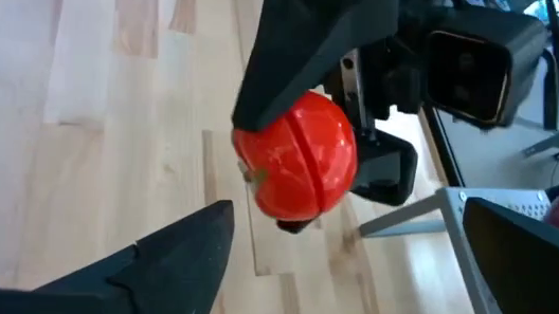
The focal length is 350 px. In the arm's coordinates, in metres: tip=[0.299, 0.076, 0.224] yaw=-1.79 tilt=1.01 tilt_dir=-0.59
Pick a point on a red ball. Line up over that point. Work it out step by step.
Red ball: at (298, 155)
Going straight down, the gripper lands at: (195, 310)
Error right in the image ≈ -0.016 m, after correcting for the viewing angle (in raw pixels, the point is right of the landing spot)
Error up in the image ≈ 0.025 m
Image right, in the arm's axes = (cos(yaw), sin(yaw)) = (cos(-1.79), sin(-1.79)) = (-0.217, -0.976)
Image up, in the arm's axes = (-sin(yaw), cos(yaw)) = (0.976, -0.217)
Move = error right × image right + error up × image up = -0.016 × (-0.217, -0.976) + 0.025 × (0.976, -0.217) = (0.028, 0.010) m
Target = tip + move = (0.299, 0.076) + (0.028, 0.010) = (0.327, 0.086) m
Distance to move = √(0.028² + 0.010²) = 0.030 m
Lined up before moving (within 0.02 m)? 0.030 ≥ 0.02, so no
